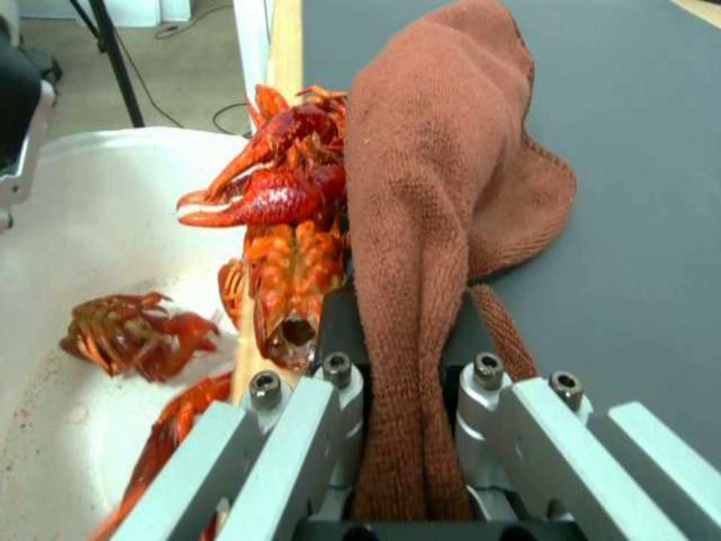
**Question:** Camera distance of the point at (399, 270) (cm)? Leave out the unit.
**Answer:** 10.2

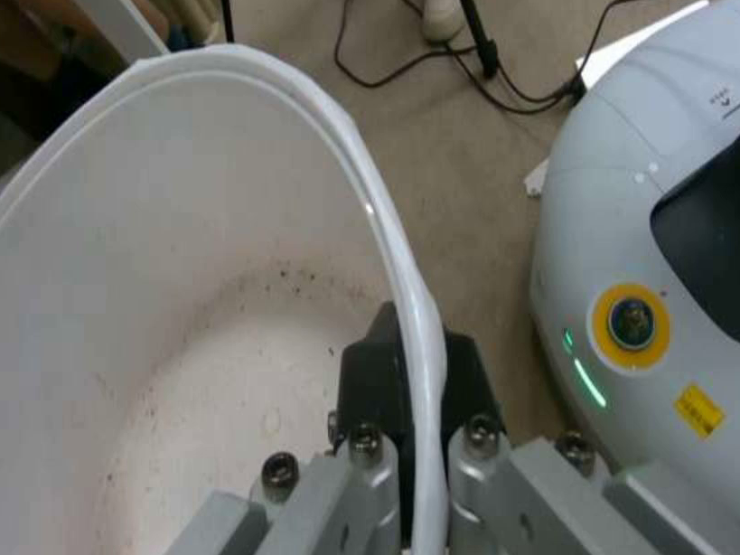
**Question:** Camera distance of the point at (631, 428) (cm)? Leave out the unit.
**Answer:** 54.6

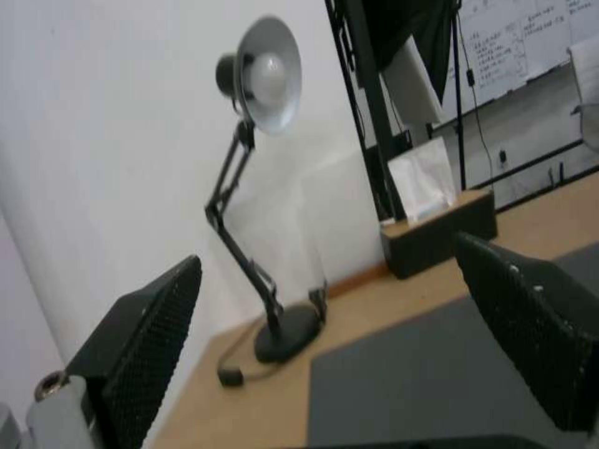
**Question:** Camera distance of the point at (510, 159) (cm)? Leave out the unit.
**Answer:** 281.3

